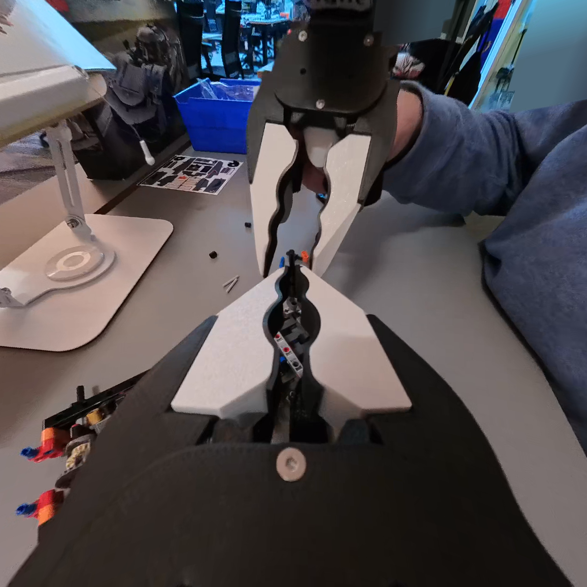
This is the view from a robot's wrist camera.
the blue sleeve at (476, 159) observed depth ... 11.2 in
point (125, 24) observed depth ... 16.8 in
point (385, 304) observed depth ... 11.5 in
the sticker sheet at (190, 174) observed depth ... 19.5 in
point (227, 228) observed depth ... 15.0 in
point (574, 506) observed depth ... 6.9 in
